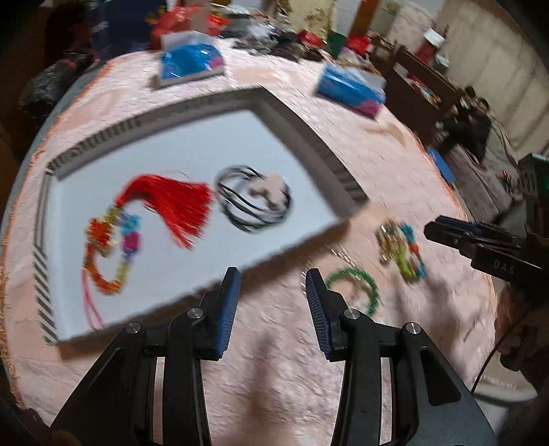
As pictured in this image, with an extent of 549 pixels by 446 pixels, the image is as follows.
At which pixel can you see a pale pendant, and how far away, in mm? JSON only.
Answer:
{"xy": [256, 201], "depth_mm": 209}

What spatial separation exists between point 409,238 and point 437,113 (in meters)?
0.706

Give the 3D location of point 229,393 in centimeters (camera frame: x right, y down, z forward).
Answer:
(-3.4, 13.4, 12.6)

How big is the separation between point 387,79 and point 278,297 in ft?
3.436

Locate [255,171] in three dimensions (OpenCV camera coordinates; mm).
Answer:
(-17, -59, 227)

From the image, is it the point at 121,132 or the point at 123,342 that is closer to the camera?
the point at 123,342

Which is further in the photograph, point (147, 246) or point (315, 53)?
point (315, 53)

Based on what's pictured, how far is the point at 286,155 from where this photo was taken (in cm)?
24.6

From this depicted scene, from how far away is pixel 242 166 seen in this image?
227 millimetres

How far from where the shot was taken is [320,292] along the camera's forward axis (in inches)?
3.80

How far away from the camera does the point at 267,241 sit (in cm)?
19.2

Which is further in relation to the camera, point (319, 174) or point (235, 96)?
point (235, 96)

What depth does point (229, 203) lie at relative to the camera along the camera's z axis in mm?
203

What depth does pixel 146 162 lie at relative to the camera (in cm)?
20.9

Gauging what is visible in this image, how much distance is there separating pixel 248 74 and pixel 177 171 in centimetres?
29.3

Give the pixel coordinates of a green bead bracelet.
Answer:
(357, 288)

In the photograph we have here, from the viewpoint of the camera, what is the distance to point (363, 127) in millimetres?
322

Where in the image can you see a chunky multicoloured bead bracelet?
[405, 252]

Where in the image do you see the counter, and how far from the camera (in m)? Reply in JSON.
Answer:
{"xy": [395, 165], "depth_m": 0.290}

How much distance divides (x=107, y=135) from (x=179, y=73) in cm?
20.2

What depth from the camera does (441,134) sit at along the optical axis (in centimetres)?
159.7
